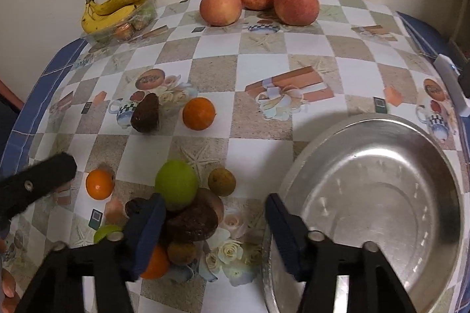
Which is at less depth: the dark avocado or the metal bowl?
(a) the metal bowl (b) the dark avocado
a
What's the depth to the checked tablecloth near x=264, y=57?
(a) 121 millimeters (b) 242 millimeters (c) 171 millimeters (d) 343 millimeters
b
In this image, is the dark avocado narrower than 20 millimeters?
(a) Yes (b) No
b
